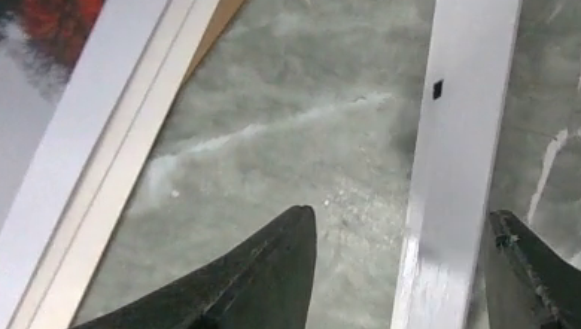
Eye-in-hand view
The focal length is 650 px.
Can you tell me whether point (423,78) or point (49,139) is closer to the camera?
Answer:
Point (423,78).
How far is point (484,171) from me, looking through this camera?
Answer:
About 0.171 m.
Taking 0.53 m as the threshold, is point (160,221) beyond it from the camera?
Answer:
No.
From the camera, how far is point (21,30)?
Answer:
About 0.217 m.
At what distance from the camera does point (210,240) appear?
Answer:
About 0.214 m.
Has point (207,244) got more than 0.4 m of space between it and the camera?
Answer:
No.
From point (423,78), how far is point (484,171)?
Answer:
About 0.031 m.
